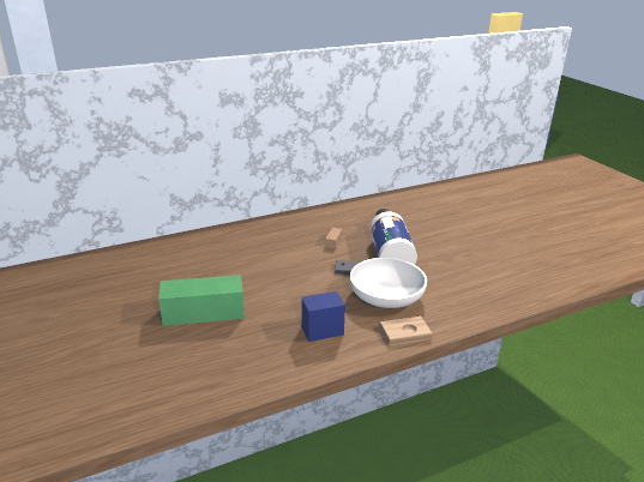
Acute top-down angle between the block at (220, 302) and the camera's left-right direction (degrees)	10°
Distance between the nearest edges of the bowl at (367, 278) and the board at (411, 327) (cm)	2.3 cm
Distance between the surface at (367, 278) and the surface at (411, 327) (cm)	15.0 cm
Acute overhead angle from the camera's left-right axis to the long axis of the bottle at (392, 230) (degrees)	86°
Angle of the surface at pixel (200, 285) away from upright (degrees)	90°
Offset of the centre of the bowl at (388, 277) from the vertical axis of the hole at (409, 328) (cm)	11.1 cm
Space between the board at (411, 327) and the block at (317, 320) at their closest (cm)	6.2 cm
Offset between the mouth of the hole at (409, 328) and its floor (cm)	0.5 cm
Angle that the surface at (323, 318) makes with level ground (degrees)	90°
